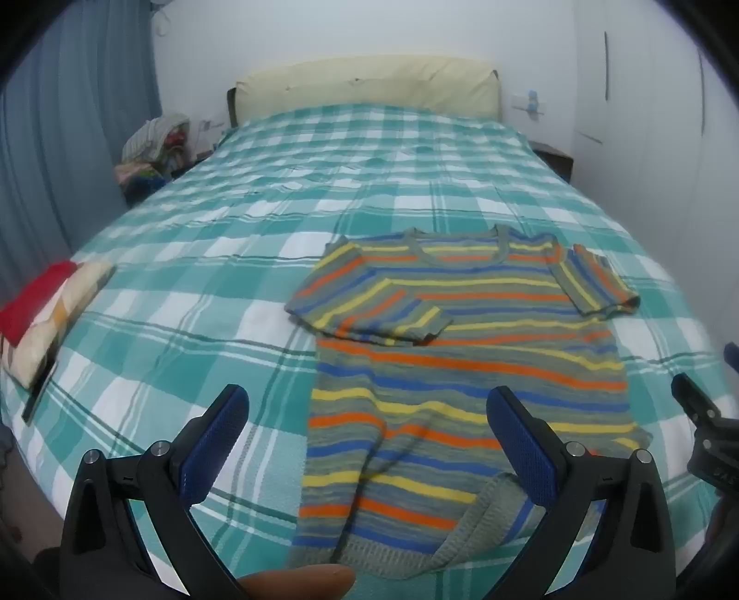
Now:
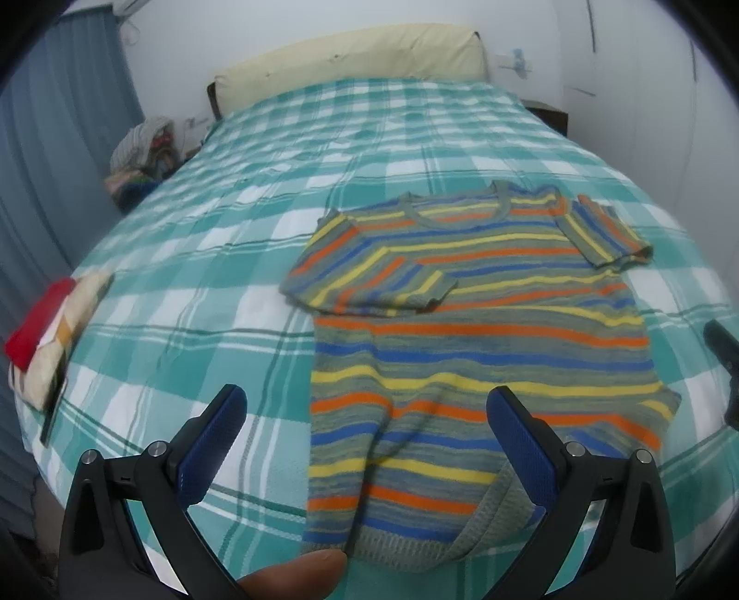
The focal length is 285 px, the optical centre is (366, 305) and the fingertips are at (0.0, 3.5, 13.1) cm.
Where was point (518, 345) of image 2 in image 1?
[504, 381]
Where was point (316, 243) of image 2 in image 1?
[323, 267]
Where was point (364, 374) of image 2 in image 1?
[361, 396]
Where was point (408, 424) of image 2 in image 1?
[399, 444]
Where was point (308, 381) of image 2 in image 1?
[308, 398]
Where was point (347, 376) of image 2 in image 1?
[345, 397]
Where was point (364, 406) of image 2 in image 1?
[360, 425]
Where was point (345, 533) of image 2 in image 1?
[336, 538]
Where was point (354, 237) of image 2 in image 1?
[359, 266]
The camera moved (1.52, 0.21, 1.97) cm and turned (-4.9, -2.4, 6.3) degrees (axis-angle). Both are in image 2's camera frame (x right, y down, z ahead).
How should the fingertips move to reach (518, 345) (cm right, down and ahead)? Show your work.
In image 1: (504, 381)
Lens distortion: too large to triangulate
Estimated depth ≈ 21.7 cm
Right of the camera ≈ 13.0 cm
Down from the camera ≈ 3.4 cm
From the fingertips = (right, down, depth) - fingertips = (13.0, 3.4, 21.7) - (0.0, 3.5, 13.1) = (13.0, -0.1, 8.6) cm
Between the fingers? no
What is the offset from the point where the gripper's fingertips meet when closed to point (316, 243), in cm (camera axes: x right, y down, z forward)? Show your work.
In image 1: (323, 267)
Lens distortion: too large to triangulate
Estimated depth ≈ 34.8 cm
Right of the camera ≈ -6.3 cm
Down from the camera ≈ -7.9 cm
From the fingertips = (right, down, depth) - fingertips = (-6.3, -7.9, 34.8) - (0.0, 3.5, 13.1) = (-6.3, -11.4, 21.7) cm
Between the fingers? no
